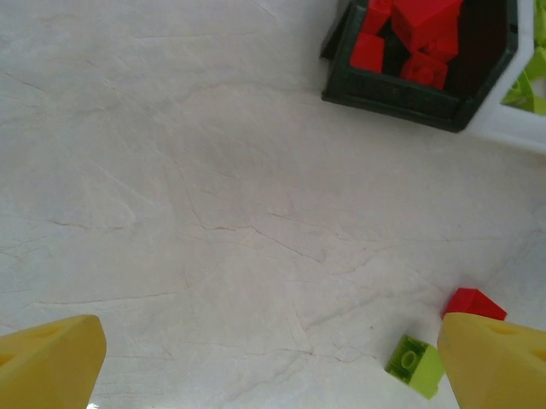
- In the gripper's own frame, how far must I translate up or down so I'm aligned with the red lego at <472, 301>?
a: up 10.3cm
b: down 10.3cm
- b: down 10.3cm
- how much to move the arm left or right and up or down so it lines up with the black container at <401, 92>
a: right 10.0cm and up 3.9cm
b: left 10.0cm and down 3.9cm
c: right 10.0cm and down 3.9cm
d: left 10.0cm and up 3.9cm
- a: right 10.0cm and up 3.9cm
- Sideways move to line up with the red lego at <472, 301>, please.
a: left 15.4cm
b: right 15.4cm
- b: right 15.4cm
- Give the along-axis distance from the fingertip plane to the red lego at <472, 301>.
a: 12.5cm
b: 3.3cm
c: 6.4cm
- a: 12.5cm
